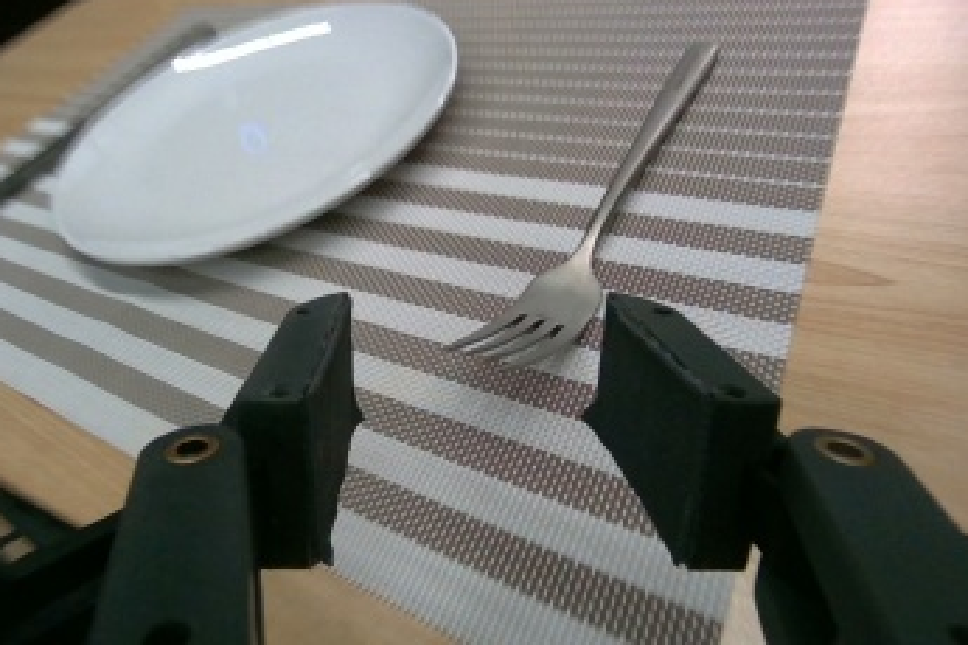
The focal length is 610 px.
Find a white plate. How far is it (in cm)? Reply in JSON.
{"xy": [284, 113], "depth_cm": 30.5}
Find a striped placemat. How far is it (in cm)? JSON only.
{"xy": [495, 534], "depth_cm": 14.5}
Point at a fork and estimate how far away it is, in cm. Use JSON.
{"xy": [542, 321], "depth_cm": 18.2}
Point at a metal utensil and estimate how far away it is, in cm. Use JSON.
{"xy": [7, 189], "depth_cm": 33.4}
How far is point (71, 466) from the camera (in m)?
0.195
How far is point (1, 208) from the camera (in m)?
0.331
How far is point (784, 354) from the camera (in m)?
0.155
